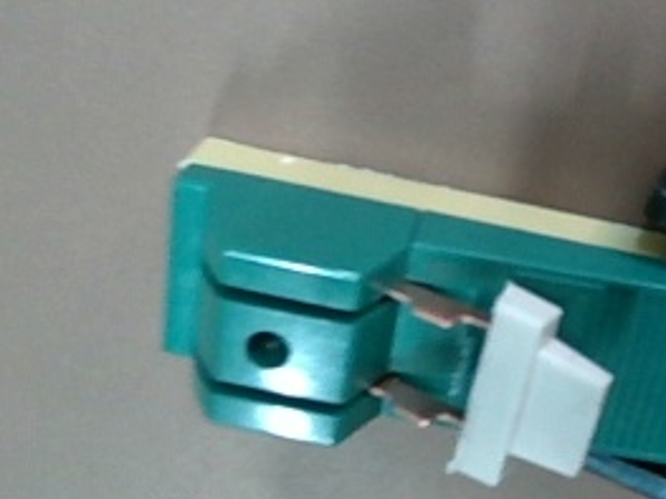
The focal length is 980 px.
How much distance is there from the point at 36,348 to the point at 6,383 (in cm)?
1.4

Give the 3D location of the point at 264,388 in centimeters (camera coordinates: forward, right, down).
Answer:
(19.9, -1.3, 2.7)

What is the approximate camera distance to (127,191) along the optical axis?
0.767 ft

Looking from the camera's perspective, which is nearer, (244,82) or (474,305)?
(474,305)

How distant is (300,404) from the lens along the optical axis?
198mm

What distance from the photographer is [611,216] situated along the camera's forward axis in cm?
21.3

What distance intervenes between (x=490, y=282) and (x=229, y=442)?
9.5 cm

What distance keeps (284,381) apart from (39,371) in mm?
91

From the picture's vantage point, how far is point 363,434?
9.81 inches

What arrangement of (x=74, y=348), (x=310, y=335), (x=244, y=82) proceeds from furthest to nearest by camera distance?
(x=74, y=348), (x=244, y=82), (x=310, y=335)

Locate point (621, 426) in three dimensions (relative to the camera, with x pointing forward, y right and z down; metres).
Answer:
(0.203, 0.061, 0.038)

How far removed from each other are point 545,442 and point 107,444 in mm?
128

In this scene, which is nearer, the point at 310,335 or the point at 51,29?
the point at 310,335

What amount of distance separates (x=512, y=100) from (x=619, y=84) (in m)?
0.023

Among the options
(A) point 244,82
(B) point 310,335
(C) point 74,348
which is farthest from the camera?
(C) point 74,348

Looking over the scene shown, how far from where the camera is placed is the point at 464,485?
0.249m

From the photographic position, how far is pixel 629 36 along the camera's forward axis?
0.644ft

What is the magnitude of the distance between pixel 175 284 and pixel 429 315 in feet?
0.188

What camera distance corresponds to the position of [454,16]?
202 mm

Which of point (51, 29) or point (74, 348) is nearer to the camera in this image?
point (51, 29)

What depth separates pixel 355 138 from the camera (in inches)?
8.59

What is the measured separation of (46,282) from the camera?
0.815 ft

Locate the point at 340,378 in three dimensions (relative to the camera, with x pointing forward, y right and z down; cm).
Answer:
(19.1, 0.2, 2.5)
